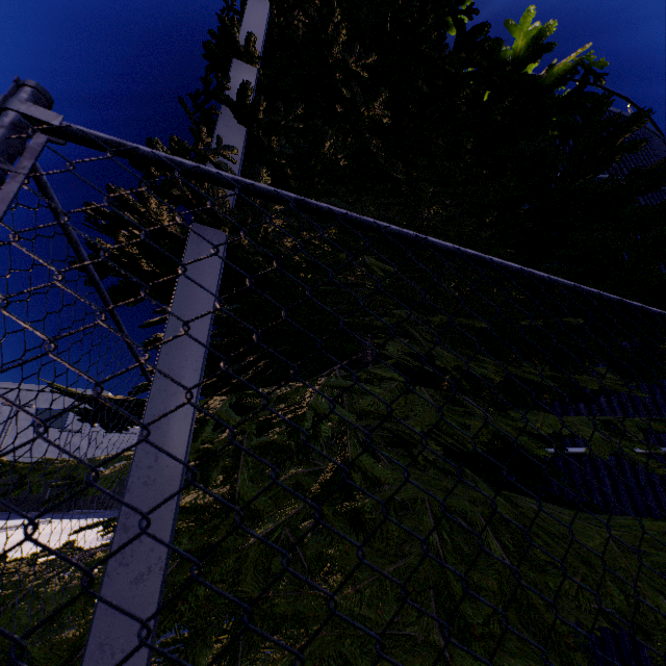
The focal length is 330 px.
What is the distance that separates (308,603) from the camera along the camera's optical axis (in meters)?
1.52

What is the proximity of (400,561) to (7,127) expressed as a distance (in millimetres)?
2375

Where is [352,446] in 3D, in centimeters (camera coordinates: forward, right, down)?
(254, 15, 87)

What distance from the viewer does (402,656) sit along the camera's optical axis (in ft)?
4.37

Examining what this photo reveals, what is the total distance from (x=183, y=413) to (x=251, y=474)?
1494 mm

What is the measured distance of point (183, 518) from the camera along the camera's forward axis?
2.35 meters

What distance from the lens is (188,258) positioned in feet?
5.23

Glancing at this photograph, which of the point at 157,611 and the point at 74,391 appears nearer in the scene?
the point at 157,611

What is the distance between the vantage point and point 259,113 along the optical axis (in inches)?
79.3

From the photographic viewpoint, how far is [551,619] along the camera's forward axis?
4.95 ft

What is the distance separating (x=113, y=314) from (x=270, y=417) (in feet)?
3.62

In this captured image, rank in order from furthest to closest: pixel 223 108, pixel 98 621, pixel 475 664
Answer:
pixel 223 108, pixel 475 664, pixel 98 621

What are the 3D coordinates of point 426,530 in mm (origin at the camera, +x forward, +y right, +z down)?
(2064, 577, 1223)

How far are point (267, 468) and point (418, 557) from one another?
1.39 metres

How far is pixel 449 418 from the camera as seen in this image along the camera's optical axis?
2.27m

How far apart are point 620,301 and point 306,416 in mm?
1746

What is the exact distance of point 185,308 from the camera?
4.88 feet

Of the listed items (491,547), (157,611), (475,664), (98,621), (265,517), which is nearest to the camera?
(157,611)

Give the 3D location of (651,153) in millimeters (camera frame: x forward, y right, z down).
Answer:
(8961, 8583, -4831)

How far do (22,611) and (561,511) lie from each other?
323cm

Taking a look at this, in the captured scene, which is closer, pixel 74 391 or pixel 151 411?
pixel 151 411

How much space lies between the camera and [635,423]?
2.18 m

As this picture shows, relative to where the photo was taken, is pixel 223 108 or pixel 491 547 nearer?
pixel 491 547
